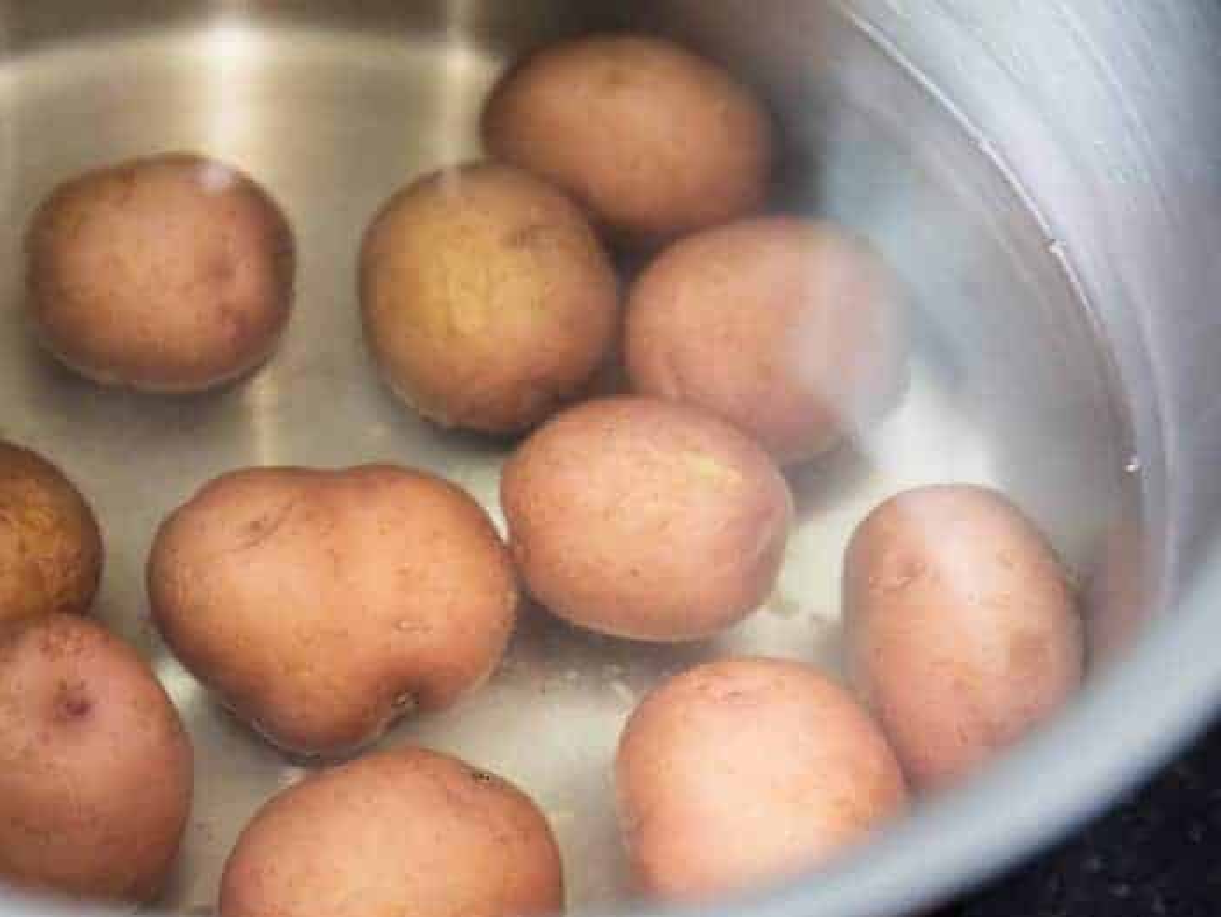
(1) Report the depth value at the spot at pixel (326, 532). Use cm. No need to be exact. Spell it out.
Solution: fifty-seven centimetres
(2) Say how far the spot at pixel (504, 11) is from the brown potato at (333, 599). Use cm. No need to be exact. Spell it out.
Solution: twenty centimetres
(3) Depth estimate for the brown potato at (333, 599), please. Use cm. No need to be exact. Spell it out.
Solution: fifty-six centimetres
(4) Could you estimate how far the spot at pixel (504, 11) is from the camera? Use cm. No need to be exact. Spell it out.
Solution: seventy-one centimetres
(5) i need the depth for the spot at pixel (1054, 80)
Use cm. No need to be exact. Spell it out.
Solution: sixty-seven centimetres
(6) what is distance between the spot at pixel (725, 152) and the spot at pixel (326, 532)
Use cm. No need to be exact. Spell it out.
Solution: fourteen centimetres
